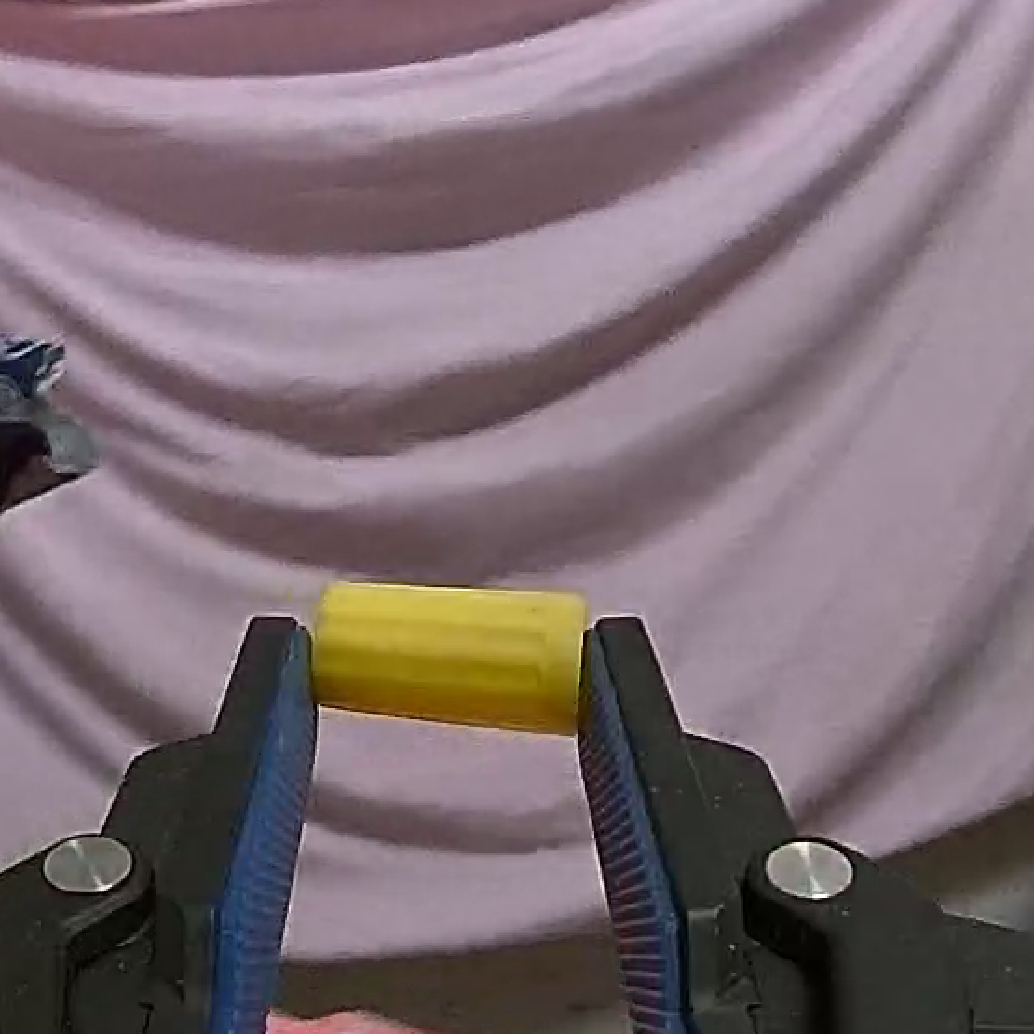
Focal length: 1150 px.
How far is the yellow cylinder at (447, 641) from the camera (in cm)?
12.7
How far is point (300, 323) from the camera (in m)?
1.058
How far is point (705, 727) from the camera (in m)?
0.960
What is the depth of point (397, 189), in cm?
105.2
